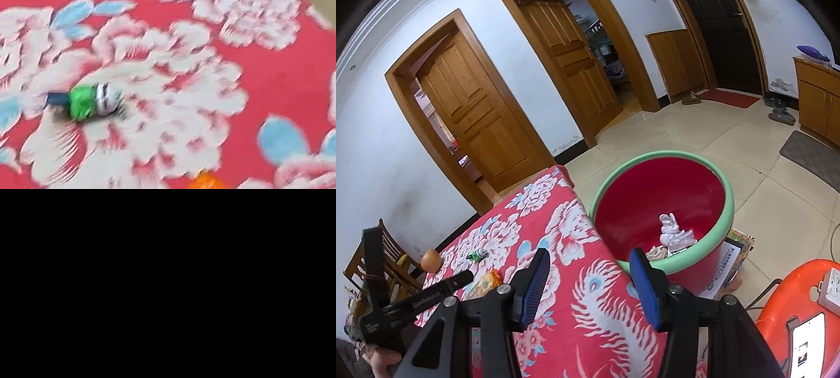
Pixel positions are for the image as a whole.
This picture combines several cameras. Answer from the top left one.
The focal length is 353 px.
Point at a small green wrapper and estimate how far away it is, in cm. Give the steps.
Pixel: (89, 101)
Edge pixels: (80, 84), (89, 120)
Size in pixels = sqrt((89 - 80)^2 + (120 - 84)^2) = 37 px
Actual size ≈ 2.2 cm
Depth = focal length * actual size / size in pixels = 353 * 2.2 / 37 = 21.0 cm
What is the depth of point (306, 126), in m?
0.229
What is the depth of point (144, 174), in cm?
19.7
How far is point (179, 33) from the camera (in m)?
0.280
